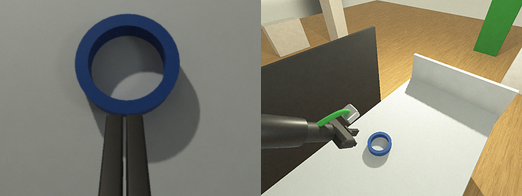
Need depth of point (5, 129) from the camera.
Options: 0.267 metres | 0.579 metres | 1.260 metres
0.267 metres

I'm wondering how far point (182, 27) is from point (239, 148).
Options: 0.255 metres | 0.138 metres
0.138 metres

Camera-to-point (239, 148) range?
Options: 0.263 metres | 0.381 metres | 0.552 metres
0.263 metres

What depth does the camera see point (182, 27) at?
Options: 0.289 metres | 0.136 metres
0.289 metres

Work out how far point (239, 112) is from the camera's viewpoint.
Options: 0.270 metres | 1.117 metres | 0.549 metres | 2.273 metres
0.270 metres

